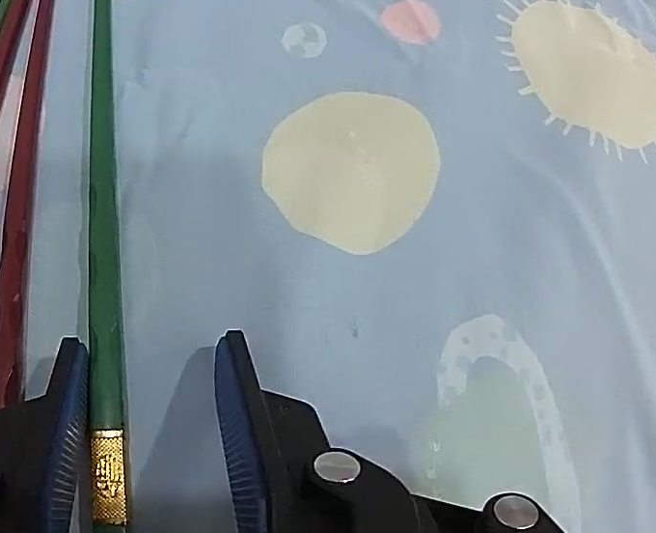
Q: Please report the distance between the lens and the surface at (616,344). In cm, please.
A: 13.5
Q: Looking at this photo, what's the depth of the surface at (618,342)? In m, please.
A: 0.136
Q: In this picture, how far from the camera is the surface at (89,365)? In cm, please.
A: 11.5
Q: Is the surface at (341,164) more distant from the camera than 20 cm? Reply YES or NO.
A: NO
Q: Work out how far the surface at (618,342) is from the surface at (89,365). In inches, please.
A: 4.9
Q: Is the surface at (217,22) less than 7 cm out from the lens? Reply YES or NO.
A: NO
